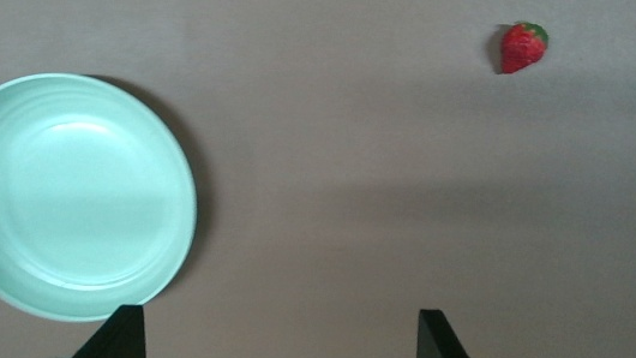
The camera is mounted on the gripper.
Operator: Determine if the end effector, advanced 9.8 centimetres along its pointing direction, would still be short of the red strawberry at 525,42.
Robot: yes
Operator: What 3D move, in the hand's own frame, puts the fingertips on the mint-green plate at 65,189 in centimeters? Digits only. Count right and up and forward as positive.
Robot: (-19.1, 1.9, 21.6)
Operator: The red strawberry at 525,42, relative to the gripper: left side or right side?
Robot: right
Operator: wrist cam: the red strawberry at 525,42 above or below the jaws' center line, how far
(in centimeters) Digits only. Use signs: + is up.
Robot: 13.0
